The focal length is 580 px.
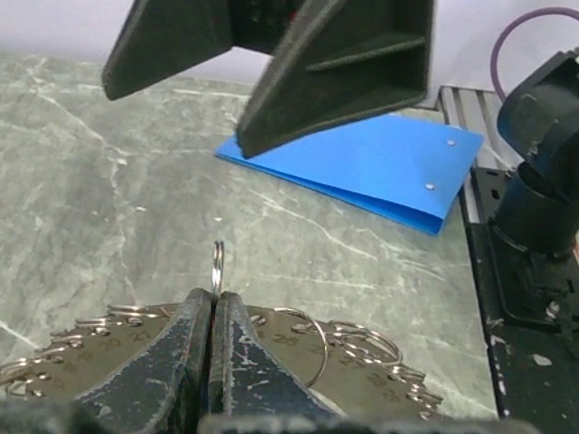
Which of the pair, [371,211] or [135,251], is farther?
[371,211]

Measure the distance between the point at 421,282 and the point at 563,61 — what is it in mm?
188

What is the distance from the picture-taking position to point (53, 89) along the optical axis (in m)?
0.638

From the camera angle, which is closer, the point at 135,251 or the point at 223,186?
the point at 135,251

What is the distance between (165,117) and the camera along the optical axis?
615mm

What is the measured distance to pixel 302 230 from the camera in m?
0.493

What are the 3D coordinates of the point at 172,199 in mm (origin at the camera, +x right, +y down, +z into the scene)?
(-104, -15, 506)

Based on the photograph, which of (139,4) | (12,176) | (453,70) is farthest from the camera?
(453,70)

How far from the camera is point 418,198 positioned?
1.692 feet

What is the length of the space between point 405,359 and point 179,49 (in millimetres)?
252

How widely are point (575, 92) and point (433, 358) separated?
20.8cm

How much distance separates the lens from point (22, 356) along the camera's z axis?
360mm

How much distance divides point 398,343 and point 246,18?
242 mm

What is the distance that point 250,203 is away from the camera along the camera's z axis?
1.685ft

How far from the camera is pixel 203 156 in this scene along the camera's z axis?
0.564 metres

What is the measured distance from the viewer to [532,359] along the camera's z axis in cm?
41.0

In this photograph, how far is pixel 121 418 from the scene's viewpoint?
0.069 m

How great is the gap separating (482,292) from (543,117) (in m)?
0.135

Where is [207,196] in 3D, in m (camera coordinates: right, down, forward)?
(-0.074, -0.018, 0.516)

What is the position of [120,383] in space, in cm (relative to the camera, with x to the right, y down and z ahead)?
(-2.5, 2.5, 8.4)

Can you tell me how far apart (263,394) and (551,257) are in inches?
17.76

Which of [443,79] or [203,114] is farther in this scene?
[443,79]

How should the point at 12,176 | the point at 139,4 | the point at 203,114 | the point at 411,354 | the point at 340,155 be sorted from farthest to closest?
the point at 203,114, the point at 340,155, the point at 12,176, the point at 411,354, the point at 139,4
